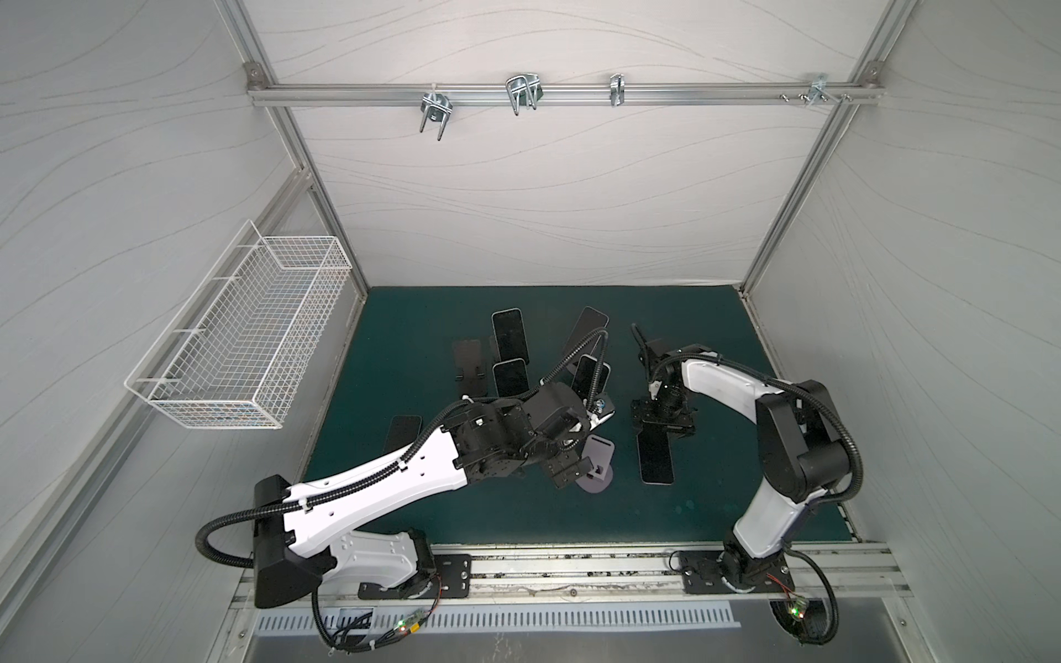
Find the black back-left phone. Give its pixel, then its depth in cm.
(508, 325), 95.9 cm
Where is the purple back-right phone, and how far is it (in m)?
(592, 324), 1.003 m
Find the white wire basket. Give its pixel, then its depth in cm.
(239, 354), 69.4 cm
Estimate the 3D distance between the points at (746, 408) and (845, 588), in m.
0.495
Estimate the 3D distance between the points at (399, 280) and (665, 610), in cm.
107.2
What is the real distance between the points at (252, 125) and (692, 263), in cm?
112.2
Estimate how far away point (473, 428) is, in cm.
47.7
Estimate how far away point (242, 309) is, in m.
0.722
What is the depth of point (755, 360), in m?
1.099
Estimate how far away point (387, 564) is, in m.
0.576
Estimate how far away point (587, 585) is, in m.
0.744
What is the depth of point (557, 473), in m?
0.608
